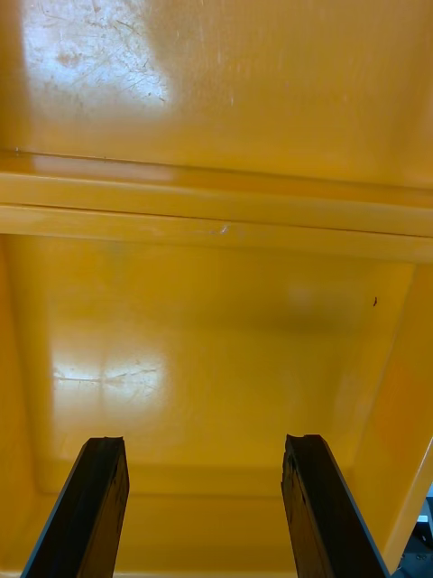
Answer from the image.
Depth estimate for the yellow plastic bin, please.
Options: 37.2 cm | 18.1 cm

18.1 cm

